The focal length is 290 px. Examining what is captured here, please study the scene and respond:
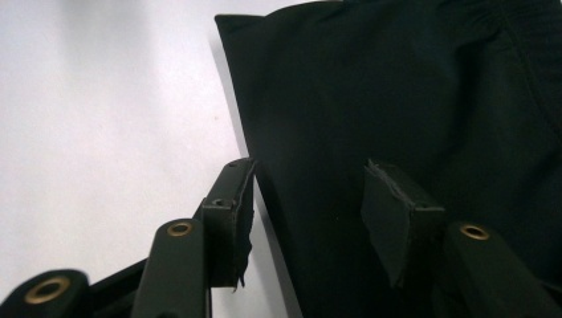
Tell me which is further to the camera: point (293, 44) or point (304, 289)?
point (293, 44)

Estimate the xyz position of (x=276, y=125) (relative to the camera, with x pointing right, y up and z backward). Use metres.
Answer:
(-0.001, 0.012, -0.103)

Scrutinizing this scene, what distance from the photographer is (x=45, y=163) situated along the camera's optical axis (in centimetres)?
12.5

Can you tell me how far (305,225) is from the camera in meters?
0.089

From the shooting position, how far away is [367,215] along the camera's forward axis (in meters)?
0.087

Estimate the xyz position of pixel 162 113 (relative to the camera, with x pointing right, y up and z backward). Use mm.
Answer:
(-56, 22, -137)

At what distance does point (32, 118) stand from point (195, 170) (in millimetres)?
85

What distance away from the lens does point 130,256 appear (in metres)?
0.108

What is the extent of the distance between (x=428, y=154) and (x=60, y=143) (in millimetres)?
153

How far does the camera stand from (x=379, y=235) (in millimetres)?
81

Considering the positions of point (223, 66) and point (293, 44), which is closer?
point (293, 44)

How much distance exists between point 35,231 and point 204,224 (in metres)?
0.092

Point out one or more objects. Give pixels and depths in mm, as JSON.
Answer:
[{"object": "white table", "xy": [100, 100], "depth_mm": 140}]

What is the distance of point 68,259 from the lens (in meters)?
0.108

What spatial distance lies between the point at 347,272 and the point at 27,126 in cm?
15.4

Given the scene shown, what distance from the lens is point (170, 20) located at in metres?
0.165

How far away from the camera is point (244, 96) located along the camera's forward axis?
113 millimetres
